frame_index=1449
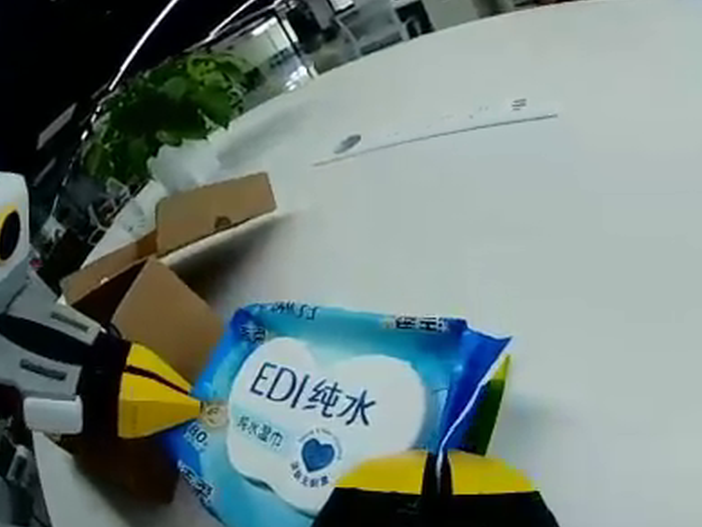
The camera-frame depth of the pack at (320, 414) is 0.15 m.
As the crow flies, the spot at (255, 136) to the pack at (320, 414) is 0.82 m.
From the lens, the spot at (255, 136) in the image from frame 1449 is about 0.85 m away.
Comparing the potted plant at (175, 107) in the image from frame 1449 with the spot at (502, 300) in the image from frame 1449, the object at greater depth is the potted plant at (175, 107) in the image from frame 1449.
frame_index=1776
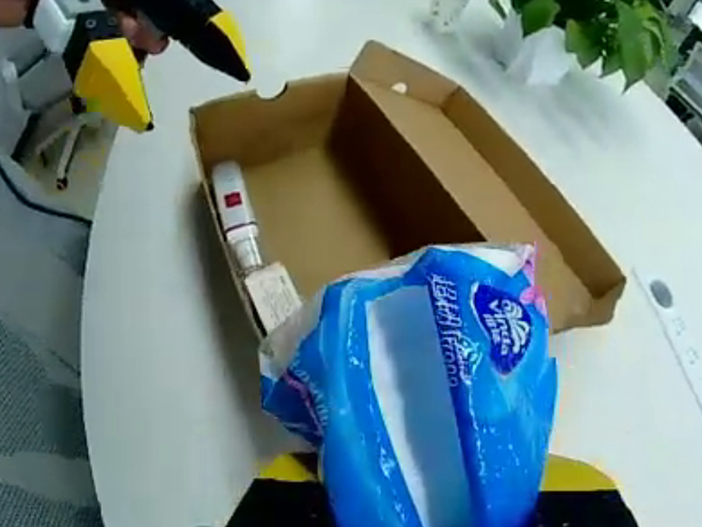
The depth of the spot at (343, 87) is 0.34 m.
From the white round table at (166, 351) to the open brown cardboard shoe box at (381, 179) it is 0.23 m.
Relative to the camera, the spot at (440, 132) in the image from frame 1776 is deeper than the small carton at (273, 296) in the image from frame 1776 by 0.13 m.
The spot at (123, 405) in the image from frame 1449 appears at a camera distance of 0.15 m.
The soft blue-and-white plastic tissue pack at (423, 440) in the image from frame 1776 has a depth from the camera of 0.07 m.
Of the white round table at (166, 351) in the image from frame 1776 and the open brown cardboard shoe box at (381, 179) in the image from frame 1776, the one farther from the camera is the open brown cardboard shoe box.
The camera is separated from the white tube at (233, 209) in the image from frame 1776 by 0.31 m.
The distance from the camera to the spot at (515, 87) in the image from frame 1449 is 0.36 m.
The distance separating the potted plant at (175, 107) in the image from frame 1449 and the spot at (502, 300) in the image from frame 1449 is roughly 0.69 m.
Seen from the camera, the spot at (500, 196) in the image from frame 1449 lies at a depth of 0.25 m.
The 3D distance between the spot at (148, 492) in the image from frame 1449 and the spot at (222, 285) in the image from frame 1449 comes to 0.22 m.
